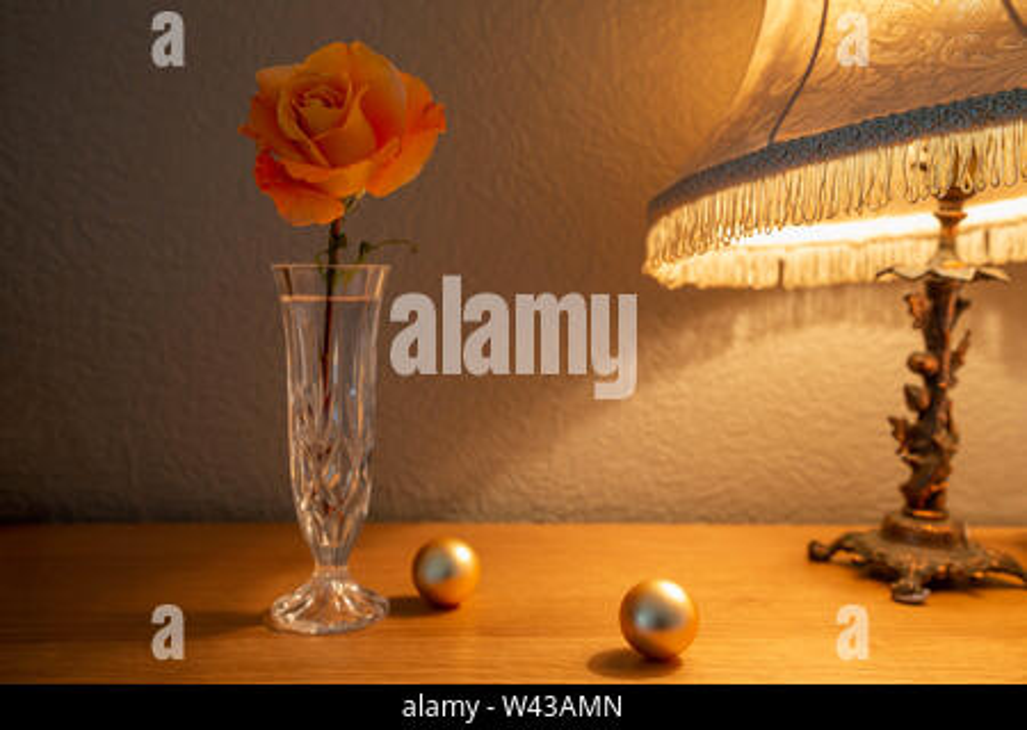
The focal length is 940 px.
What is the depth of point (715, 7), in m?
0.694
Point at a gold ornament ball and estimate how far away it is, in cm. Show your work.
Pixel: (658, 619)
Endpoints: (637, 585), (678, 653)
Apparent span = √((678 − 637)² + (653 − 585)²) = 79 px
True span ≈ 3.9 cm
Distance from the camera = focal length × true span ÷ apparent span = 940 × 3.9 ÷ 79 = 46.4 cm
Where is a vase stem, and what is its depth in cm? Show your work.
Pixel: (332, 434)
Endpoints: (327, 630), (332, 270)
Apparent span = √((332 − 327)² + (630 − 270)²) = 360 px
True span ≈ 19.4 cm
Distance from the camera = focal length × true span ÷ apparent span = 940 × 19.4 ÷ 360 = 50.7 cm
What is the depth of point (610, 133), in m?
0.702
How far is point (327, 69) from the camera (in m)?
0.460
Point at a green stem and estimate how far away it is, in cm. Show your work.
Pixel: (327, 304)
Endpoints: (325, 414), (336, 220)
Apparent span = √((336 − 325)² + (414 − 220)²) = 194 px
True span ≈ 10.2 cm
Distance from the camera = focal length × true span ÷ apparent span = 940 × 10.2 ÷ 194 = 49.4 cm
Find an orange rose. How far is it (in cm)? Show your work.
Pixel: (338, 131)
Endpoints: (256, 165), (430, 94)
Apparent span = √((430 − 256)² + (165 − 94)²) = 188 px
True span ≈ 9.1 cm
Distance from the camera = focal length × true span ÷ apparent span = 940 × 9.1 ÷ 188 = 45.5 cm
